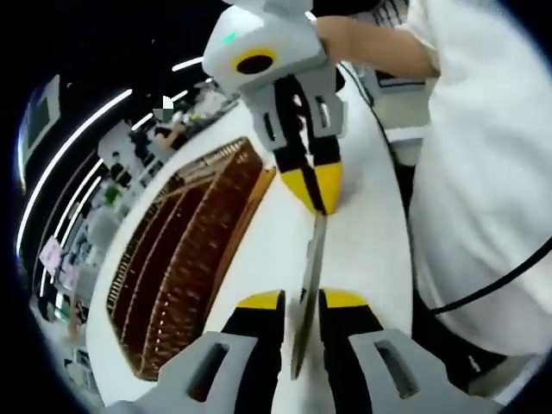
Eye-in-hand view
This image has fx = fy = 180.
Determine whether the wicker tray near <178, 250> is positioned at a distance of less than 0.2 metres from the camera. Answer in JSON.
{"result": true}

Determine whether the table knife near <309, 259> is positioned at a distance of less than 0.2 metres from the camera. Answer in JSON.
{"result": true}

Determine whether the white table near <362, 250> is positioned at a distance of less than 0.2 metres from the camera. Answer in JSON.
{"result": true}

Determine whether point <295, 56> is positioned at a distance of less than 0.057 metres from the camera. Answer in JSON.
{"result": false}

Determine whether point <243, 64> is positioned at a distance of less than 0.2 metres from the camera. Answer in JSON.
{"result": true}

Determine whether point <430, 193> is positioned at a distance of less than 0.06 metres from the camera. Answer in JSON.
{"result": false}

